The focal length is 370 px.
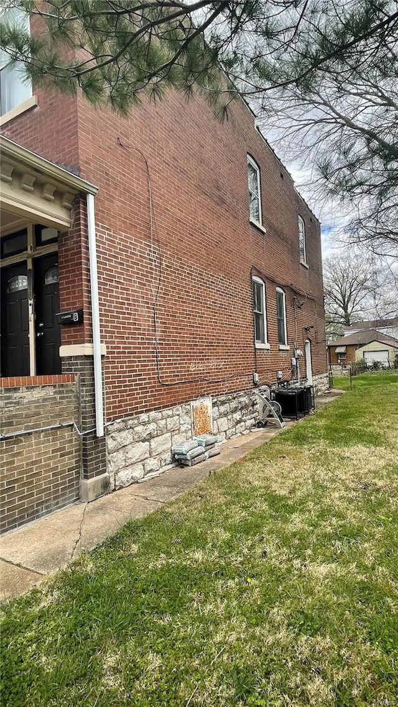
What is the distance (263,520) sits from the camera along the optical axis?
331 cm

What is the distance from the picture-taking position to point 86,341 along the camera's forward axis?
4137mm

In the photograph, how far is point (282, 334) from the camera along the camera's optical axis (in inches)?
444

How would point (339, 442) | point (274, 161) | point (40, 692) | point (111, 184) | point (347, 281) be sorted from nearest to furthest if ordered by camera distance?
point (40, 692) < point (111, 184) < point (339, 442) < point (274, 161) < point (347, 281)

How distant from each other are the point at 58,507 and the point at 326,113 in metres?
5.83

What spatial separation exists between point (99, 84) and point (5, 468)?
334 cm

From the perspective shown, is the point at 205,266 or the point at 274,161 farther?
the point at 274,161

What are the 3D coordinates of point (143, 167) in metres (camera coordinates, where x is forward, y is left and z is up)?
(5.28, 0.79, 2.65)

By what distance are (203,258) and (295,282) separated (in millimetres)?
6517

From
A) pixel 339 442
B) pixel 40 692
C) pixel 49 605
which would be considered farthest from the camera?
pixel 339 442

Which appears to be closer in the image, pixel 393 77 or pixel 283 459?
pixel 393 77

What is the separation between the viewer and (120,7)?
7.83ft

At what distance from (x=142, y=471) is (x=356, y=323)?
157ft

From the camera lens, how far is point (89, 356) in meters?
4.17

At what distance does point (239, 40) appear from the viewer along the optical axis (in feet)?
9.27

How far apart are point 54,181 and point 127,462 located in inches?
131

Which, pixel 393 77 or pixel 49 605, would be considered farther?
pixel 393 77

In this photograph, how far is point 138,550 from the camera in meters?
2.85

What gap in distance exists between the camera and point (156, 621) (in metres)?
2.07

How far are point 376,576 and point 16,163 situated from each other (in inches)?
177

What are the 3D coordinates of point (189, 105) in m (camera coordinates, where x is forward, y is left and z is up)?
(6.61, 0.17, 4.42)

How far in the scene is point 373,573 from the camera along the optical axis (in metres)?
2.46

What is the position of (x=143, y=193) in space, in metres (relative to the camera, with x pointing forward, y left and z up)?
(5.25, 0.78, 2.27)
